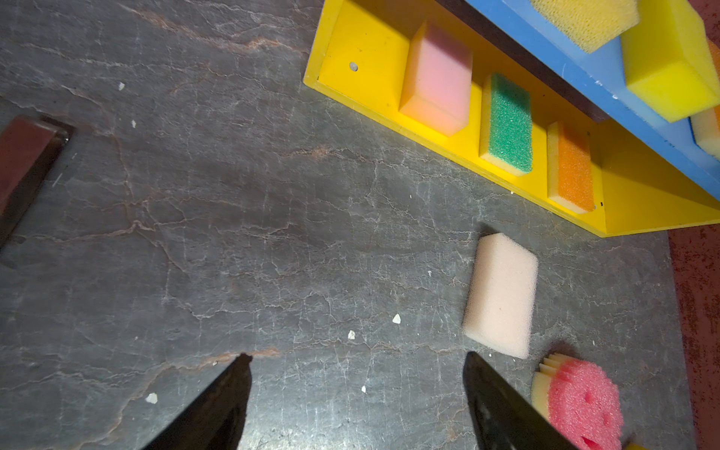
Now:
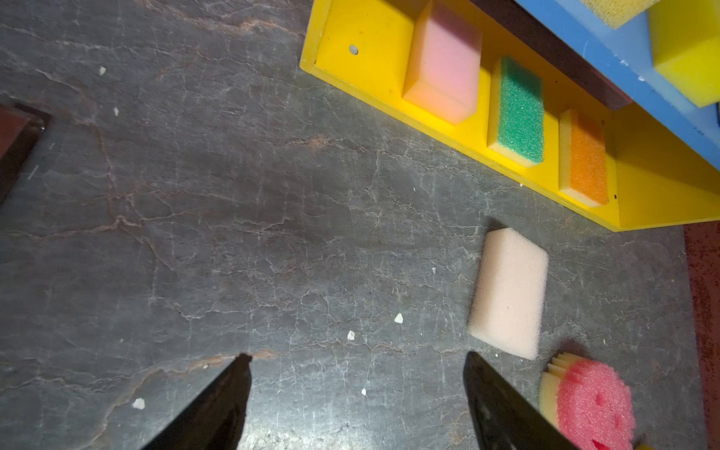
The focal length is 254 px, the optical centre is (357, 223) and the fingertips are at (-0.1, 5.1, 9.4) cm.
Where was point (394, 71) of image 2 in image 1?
[391, 86]
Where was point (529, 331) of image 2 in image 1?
[521, 332]
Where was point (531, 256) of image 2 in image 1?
[521, 260]
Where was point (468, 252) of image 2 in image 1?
[462, 256]
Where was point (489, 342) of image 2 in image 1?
[483, 342]
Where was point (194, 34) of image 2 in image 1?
[206, 52]
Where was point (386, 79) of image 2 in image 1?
[384, 94]
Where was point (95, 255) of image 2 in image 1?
[113, 257]
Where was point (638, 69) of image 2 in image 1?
[612, 88]
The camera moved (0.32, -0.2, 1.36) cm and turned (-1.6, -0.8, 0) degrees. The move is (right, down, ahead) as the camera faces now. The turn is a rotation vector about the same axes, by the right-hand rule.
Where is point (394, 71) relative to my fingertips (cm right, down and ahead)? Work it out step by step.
Same point in image 1: (391, 86)
Lens distortion: small
Without the rotation = (391, 86) rotated by (1.6, 0.8, 0) degrees = (395, 76)
Parallax in y = 76 - 71 = 5 px, too small to triangulate
Depth by eye ≈ 26.5 cm
Right of the camera ≈ 3.9 cm
Down from the camera ≈ -14.9 cm
Offset = (right, down, depth) - fingertips = (3.9, -14.9, 26.5) - (-0.1, 5.1, 9.4) = (4.0, -20.0, 17.1) cm
Between the fingers? no
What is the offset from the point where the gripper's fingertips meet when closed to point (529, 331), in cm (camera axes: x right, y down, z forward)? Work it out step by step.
Same point in image 1: (521, 332)
Lens distortion: small
Without the rotation = (521, 332) rotated by (1.6, 0.8, 0) degrees = (524, 325)
Parallax in y = 325 - 331 = -6 px, too small to triangulate
Depth by eye ≈ 25.6 cm
Right of the camera ≈ 17.4 cm
Down from the camera ≈ 10.2 cm
Offset = (right, down, depth) - fingertips = (17.4, 10.2, 25.6) - (-0.1, 5.1, 9.4) = (17.5, 5.1, 16.2) cm
Between the fingers? no
